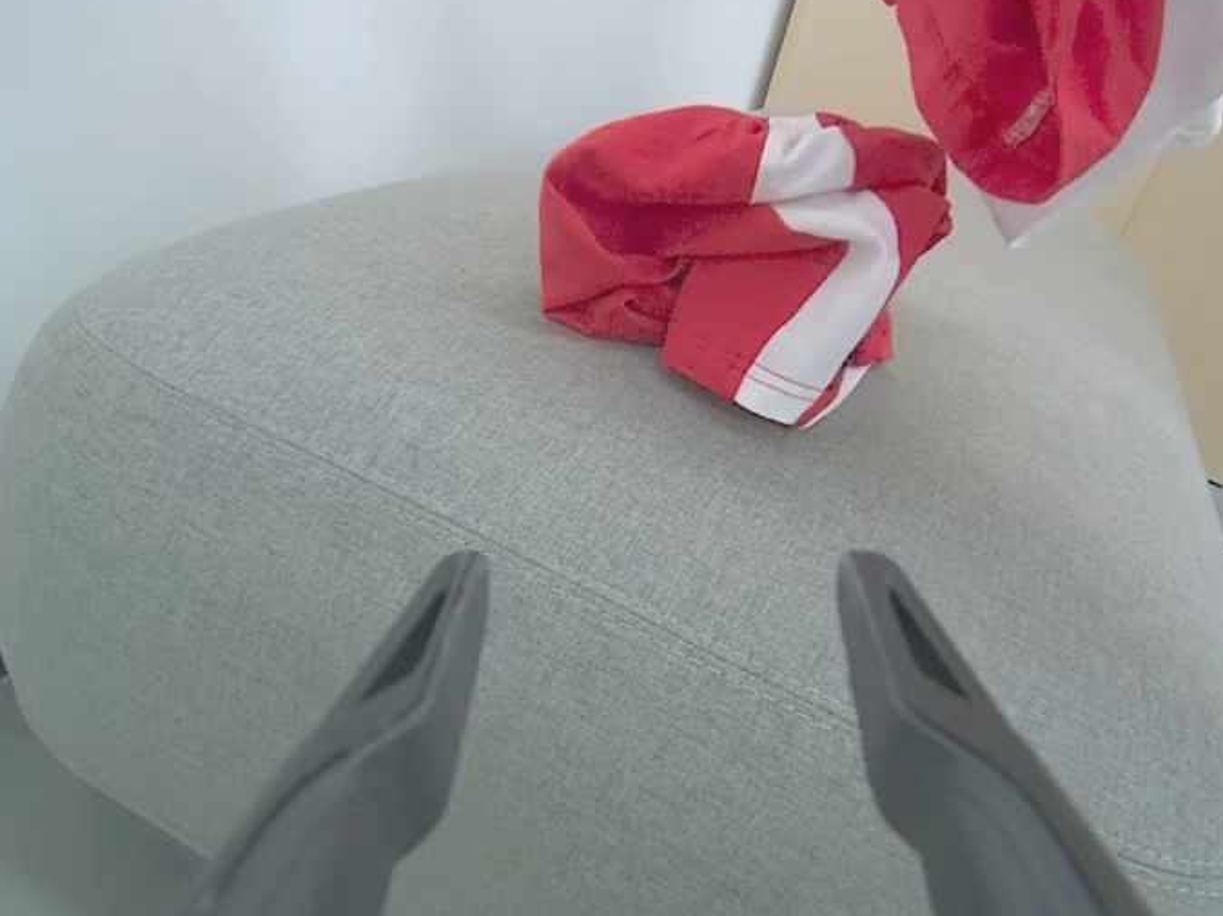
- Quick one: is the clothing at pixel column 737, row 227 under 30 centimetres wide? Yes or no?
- Yes
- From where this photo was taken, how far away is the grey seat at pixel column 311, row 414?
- It's about 31.9 centimetres away.
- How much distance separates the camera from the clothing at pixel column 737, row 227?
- Its depth is about 34.3 centimetres.
